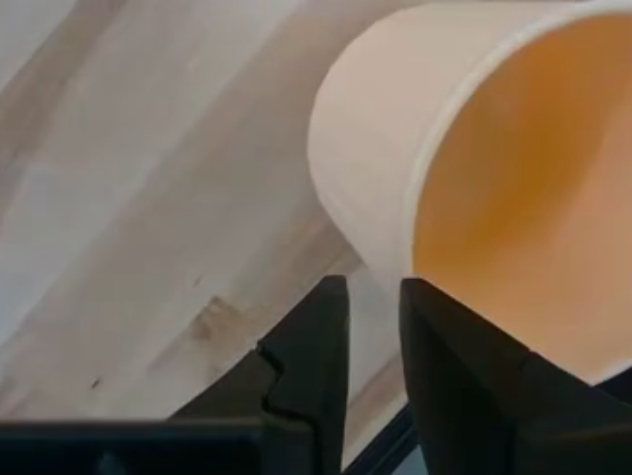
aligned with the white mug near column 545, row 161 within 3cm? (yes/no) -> No.
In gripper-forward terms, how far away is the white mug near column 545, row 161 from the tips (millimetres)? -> 65mm forward.
